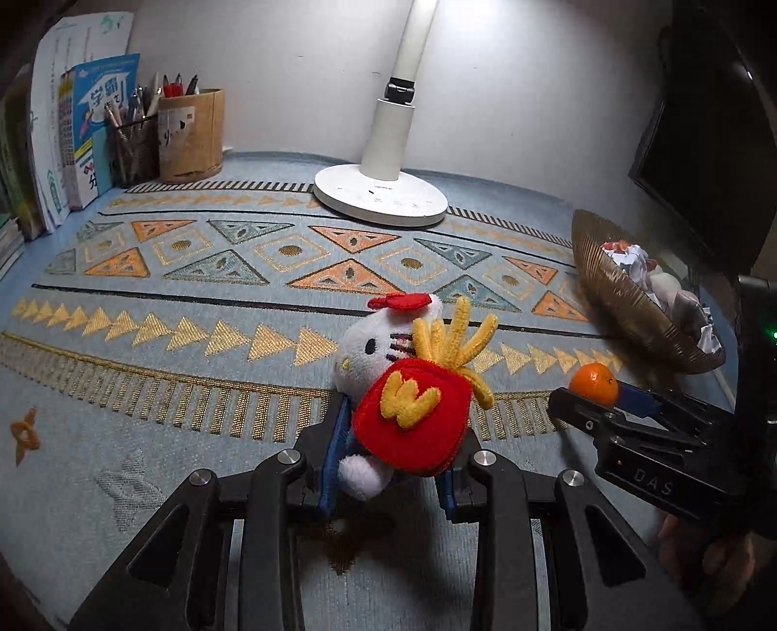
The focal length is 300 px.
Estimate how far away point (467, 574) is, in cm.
9.4
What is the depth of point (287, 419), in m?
0.133
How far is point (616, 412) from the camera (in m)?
0.120
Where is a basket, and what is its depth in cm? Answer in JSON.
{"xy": [611, 288], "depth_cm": 21.0}
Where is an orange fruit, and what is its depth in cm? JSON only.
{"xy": [592, 382], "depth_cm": 15.4}
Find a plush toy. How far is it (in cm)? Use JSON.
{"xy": [406, 380], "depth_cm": 8.7}
